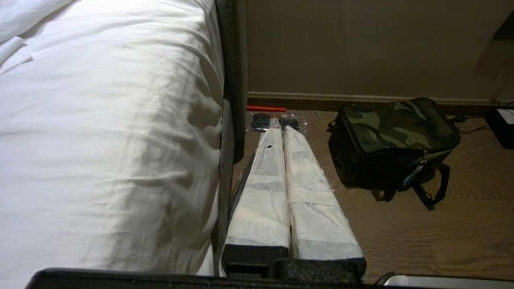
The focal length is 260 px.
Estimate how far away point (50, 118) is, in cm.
21.9
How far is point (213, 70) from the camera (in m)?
0.42
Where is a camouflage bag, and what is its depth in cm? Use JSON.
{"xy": [395, 137], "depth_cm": 71.9}
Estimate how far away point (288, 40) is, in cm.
80.2
